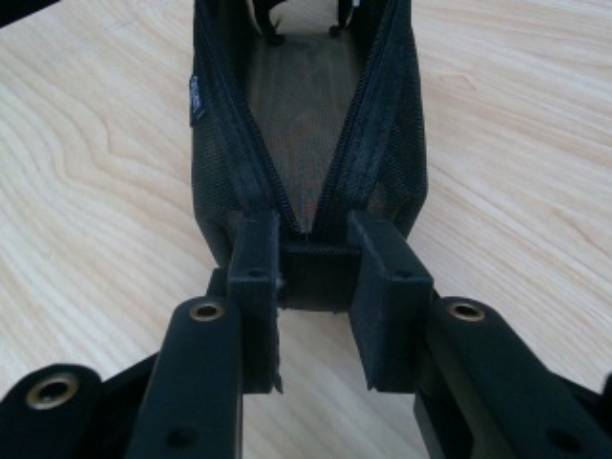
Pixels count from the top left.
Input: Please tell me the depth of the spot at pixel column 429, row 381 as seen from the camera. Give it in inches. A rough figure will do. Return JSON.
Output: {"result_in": 3}
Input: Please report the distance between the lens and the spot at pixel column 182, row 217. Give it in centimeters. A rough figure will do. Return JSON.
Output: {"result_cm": 19}
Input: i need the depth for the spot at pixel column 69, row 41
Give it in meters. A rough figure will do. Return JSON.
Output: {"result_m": 0.29}
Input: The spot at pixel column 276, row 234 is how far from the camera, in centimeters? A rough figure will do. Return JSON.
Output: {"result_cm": 9}
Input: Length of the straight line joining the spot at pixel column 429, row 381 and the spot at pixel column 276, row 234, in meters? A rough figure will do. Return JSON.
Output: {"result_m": 0.04}
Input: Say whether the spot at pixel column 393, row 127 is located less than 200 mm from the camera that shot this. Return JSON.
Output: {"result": true}
